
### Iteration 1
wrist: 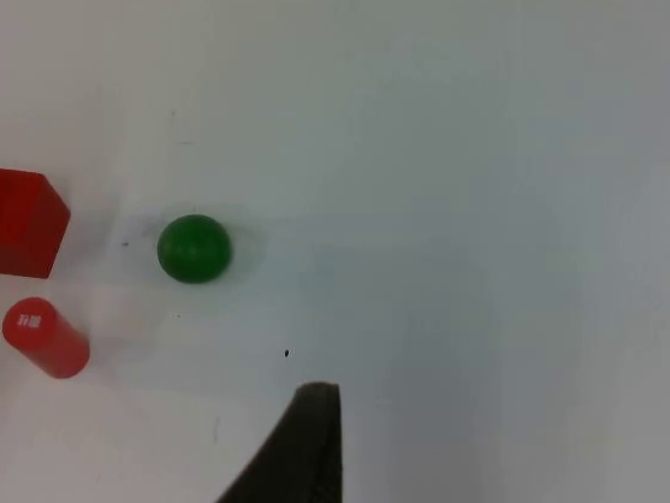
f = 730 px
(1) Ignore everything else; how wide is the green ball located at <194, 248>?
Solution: Something like 4.5 cm.

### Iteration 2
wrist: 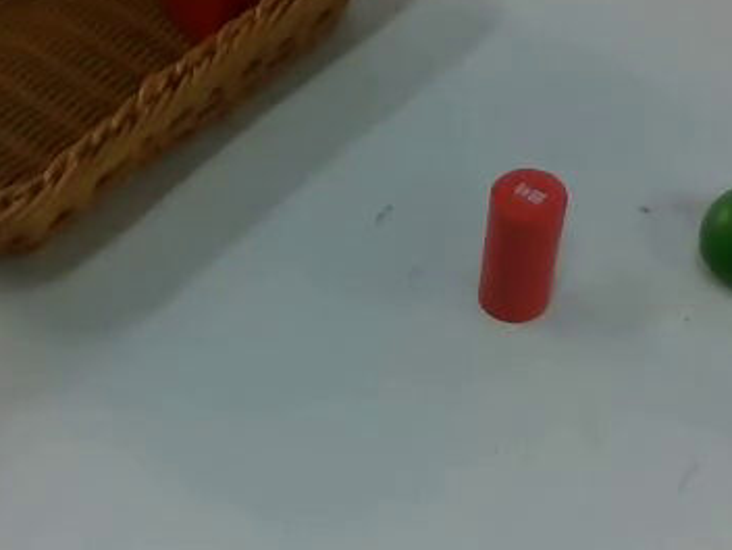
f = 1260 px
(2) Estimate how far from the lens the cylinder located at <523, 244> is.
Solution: About 47.5 cm.
